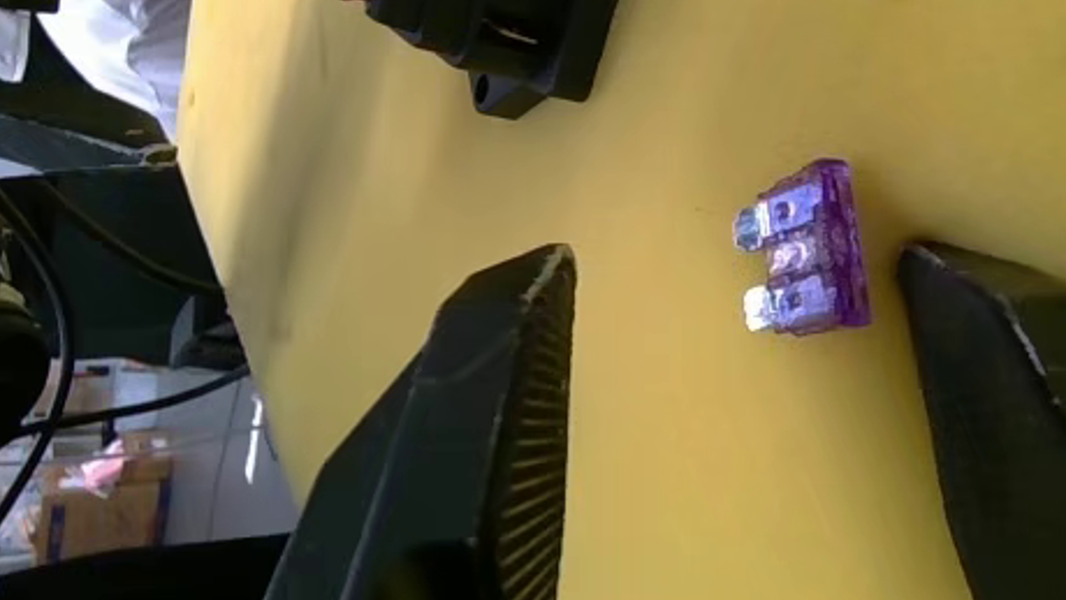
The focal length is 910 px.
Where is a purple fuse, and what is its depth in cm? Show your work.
Position in the image: (805, 225)
Edge pixels: (789, 176), (810, 332)
Size in pixels = √((810 - 789)² + (332 - 176)²) = 157 px
Actual size ≈ 1.8 cm
Distance from the camera = focal length · actual size / size in pixels = 910 · 1.8 / 157 = 10.4 cm
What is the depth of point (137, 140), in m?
0.150
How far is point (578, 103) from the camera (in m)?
0.155
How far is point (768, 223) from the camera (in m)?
0.106
